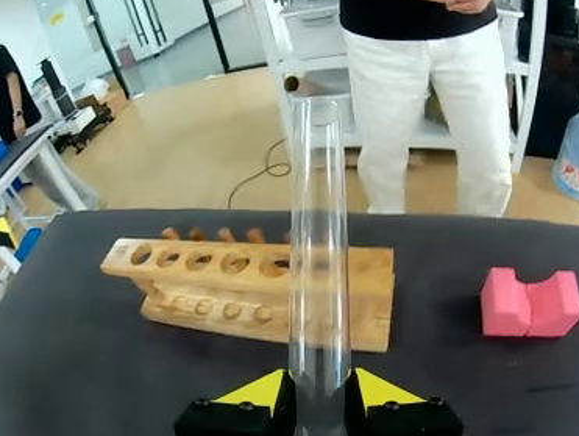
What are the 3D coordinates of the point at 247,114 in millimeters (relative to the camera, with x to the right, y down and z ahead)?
(-329, -782, 2412)

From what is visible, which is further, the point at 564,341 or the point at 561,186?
the point at 561,186

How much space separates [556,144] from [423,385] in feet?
5.839

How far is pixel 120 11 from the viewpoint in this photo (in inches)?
121.74

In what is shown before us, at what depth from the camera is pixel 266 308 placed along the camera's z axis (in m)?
0.271

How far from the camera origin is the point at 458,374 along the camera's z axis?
0.671 ft

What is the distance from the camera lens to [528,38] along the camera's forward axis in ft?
3.322

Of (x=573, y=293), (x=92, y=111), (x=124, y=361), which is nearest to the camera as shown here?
(x=573, y=293)

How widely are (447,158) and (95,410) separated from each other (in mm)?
1699

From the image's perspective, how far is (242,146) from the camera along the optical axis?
209.6cm

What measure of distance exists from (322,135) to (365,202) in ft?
4.452

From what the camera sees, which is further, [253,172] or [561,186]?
[253,172]

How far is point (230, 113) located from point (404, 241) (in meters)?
2.438

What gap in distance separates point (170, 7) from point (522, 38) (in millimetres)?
3378

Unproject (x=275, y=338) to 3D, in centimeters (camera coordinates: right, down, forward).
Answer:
(-1.3, 9.8, 25.9)

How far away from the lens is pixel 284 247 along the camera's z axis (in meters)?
0.222

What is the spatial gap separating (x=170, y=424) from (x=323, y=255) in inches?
8.87

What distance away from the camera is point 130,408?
24.0 centimetres

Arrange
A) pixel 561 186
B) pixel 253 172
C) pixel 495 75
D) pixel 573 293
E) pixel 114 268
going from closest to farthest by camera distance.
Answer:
pixel 573 293 < pixel 114 268 < pixel 495 75 < pixel 561 186 < pixel 253 172

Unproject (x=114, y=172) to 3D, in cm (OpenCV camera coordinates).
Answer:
(-138.9, -38.5, 234.6)

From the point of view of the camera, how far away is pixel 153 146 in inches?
96.77

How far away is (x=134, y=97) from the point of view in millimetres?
3708

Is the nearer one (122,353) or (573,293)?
(573,293)
